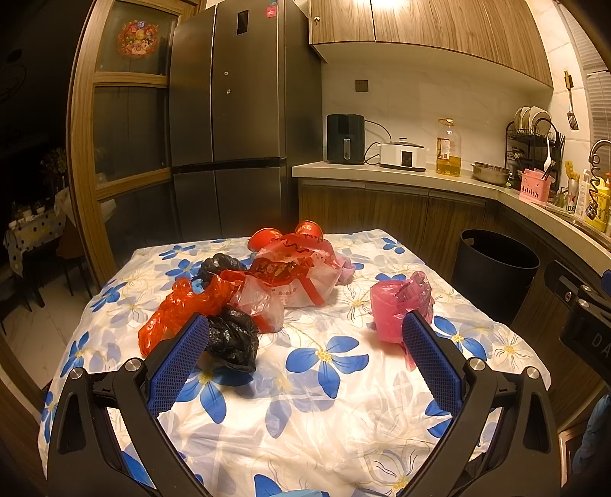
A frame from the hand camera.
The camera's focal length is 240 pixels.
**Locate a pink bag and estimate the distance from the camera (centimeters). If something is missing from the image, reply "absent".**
(396,306), 26.9 centimetres

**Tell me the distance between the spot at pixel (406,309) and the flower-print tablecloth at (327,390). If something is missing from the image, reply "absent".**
13.5 centimetres.

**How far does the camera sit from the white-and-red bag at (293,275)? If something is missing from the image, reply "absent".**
34.8 centimetres.

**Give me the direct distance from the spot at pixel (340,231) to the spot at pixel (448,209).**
52.5 centimetres.

